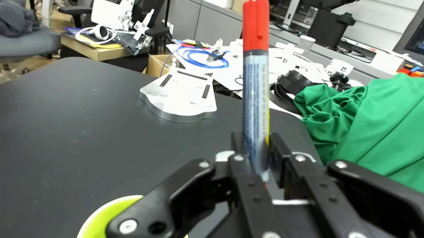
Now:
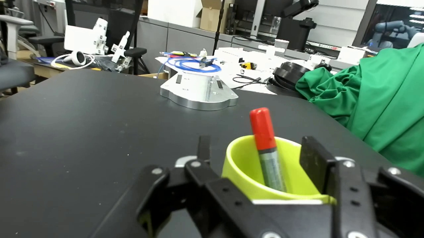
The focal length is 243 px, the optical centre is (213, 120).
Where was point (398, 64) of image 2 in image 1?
[406, 96]
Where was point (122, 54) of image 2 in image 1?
[143, 32]
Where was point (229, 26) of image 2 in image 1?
hidden
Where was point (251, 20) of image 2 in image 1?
[287, 7]
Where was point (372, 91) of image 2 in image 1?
[367, 122]
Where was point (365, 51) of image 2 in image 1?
[404, 60]
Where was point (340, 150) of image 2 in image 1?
hidden
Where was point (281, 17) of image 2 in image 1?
[318, 9]
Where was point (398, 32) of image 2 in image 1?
out of view
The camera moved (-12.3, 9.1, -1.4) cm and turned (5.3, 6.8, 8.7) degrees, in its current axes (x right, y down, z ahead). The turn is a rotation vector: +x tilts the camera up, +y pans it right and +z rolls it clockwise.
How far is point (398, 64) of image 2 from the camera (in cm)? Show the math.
Match in image 1: (406, 96)
Lens distortion: small
With the camera's turn undone = (406, 96) rotated by (-5.3, -6.8, -8.7) degrees = (358, 95)
Shift in x = 358 - 398 = -40 px
Pixels from centre = 358 - 213 = 145 px
Depth = (focal length * move right - pixels from centre * move ahead) / shift = (243 * (-12.3) - 145 * (-1.4)) / (-40) = (-2988.9 - (-203)) / (-40) = -2785.9 / (-40) = 69.6 cm
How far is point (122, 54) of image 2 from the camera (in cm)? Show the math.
Match in image 1: (143, 32)
Lens distortion: small
With the camera's turn undone = (143, 32) rotated by (-5.3, -6.8, -8.7) degrees = (102, 67)
Shift in x = 102 - 122 = -20 px
Pixels from centre = 102 - 213 = -111 px
Depth = (focal length * move right - pixels from centre * move ahead) / shift = (243 * (-12.3) - (-111) * (-1.4)) / (-20) = (-2988.9 - 155.4) / (-20) = -3144.3 / (-20) = 157.2 cm
